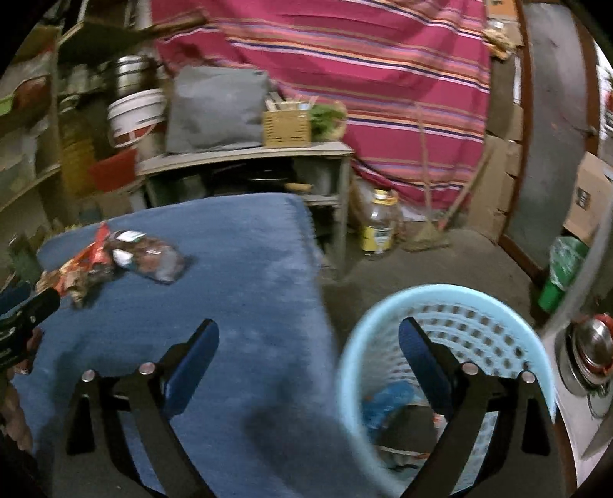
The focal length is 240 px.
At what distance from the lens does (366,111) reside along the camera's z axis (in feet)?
3.332

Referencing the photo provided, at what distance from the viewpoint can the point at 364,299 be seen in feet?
3.071

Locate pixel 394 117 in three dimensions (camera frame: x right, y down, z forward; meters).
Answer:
(0.460, -0.688, 1.045)

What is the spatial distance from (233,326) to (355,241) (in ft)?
3.506

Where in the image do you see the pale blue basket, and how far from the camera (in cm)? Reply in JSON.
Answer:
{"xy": [353, 365], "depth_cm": 17.2}

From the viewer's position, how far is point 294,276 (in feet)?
0.905

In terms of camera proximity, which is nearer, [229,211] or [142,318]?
[142,318]

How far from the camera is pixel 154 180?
747 mm

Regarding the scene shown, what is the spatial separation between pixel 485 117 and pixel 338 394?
1633mm

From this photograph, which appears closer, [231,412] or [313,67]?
[231,412]

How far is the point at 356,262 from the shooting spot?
1.121 meters

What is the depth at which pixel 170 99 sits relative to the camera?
0.832 meters

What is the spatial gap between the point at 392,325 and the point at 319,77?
3.571 feet

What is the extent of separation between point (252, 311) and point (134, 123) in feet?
3.384

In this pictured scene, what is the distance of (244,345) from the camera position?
0.642 feet

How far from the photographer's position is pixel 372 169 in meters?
1.178

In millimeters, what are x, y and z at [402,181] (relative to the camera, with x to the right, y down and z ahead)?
(534, -379, 1206)

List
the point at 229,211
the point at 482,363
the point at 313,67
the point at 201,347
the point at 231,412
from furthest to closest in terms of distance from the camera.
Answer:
the point at 313,67
the point at 229,211
the point at 482,363
the point at 231,412
the point at 201,347
